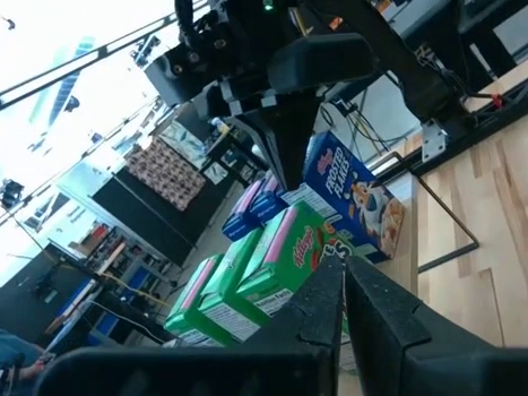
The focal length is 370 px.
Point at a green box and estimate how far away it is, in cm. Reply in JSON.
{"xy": [236, 316], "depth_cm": 26.9}
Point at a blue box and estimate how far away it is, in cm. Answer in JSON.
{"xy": [340, 191], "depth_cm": 32.7}
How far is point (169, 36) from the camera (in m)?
5.03
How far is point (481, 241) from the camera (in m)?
0.48
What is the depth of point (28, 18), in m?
3.17
